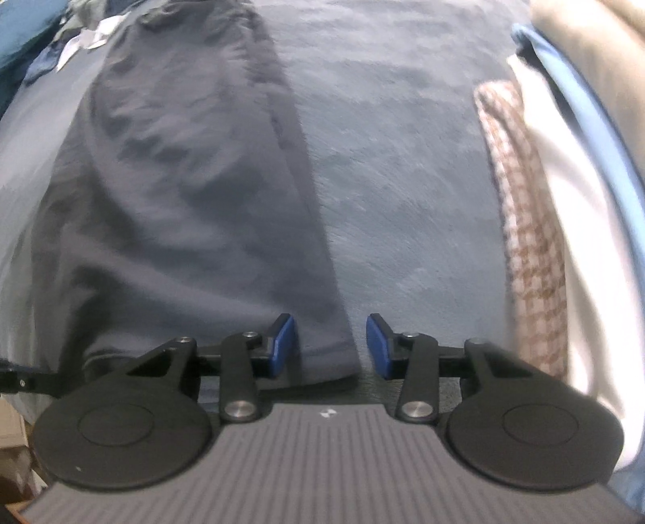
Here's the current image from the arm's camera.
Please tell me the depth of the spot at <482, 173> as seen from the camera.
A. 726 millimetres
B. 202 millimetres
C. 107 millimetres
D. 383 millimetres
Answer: B.
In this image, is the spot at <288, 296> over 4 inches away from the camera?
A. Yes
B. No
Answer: A.
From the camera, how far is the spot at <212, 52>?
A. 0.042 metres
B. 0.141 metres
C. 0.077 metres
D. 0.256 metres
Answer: D.
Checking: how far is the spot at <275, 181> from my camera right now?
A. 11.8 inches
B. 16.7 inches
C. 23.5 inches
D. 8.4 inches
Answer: D.
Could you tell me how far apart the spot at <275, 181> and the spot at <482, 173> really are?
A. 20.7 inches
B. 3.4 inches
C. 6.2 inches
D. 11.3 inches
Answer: C.
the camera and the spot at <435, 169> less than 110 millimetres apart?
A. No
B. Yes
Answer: A.
